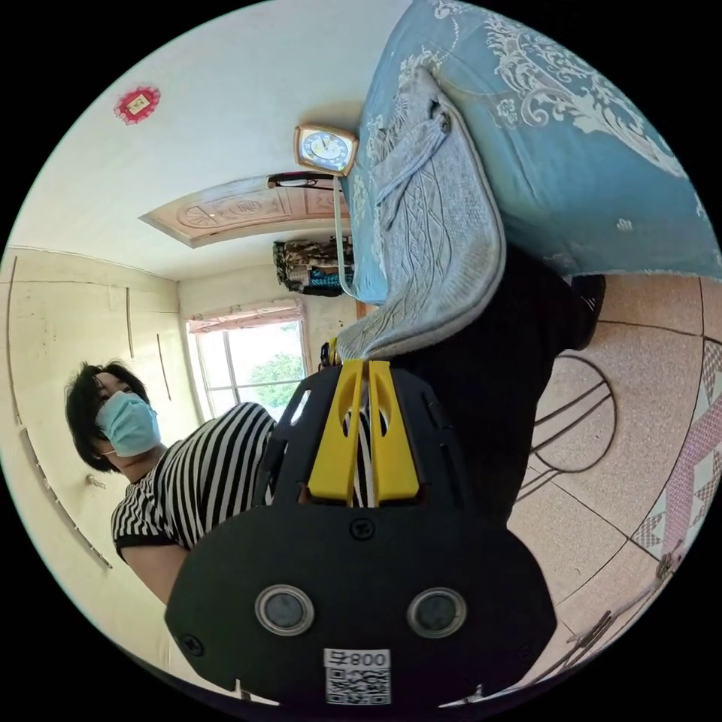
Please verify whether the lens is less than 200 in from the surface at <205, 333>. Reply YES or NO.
YES.

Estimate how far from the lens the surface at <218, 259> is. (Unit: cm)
Approximately 236.5 cm.

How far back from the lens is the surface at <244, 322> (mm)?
Approximately 3021 mm.

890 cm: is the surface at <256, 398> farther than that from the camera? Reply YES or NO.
NO.

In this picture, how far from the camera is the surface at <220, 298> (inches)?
Approximately 114.6 in.

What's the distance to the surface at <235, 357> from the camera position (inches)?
Approximately 130.2 in.

